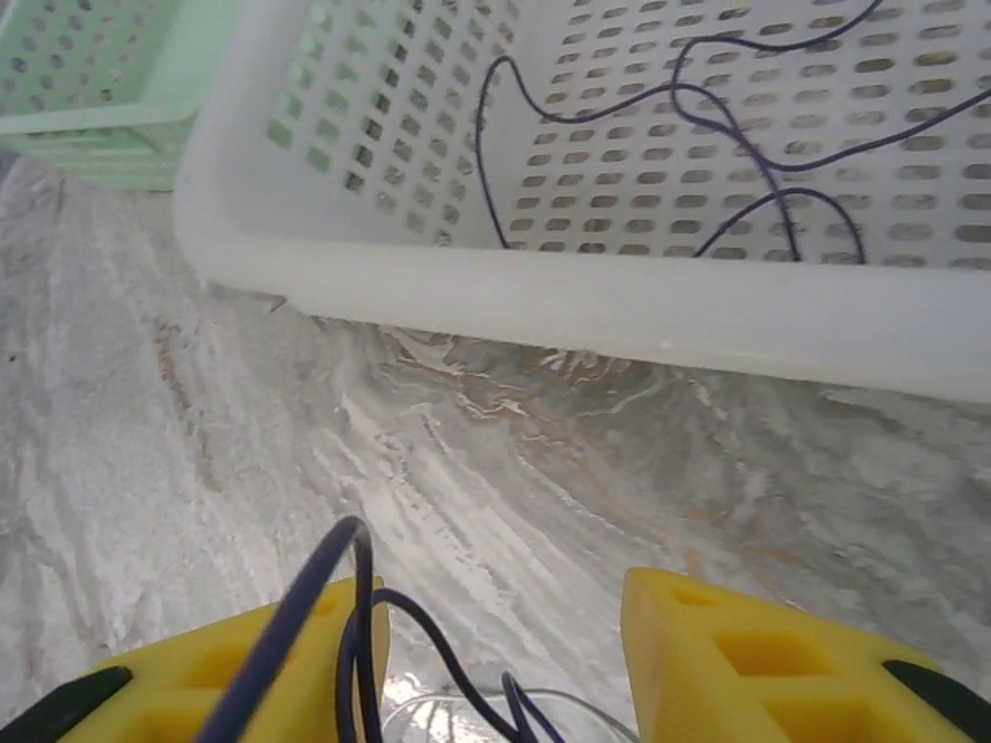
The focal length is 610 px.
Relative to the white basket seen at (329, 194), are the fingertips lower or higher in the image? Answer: Lower
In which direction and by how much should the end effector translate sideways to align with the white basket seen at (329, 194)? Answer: Left by 5.4 cm
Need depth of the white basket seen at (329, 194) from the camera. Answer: 19.3 cm
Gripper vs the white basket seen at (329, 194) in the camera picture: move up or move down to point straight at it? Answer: Up
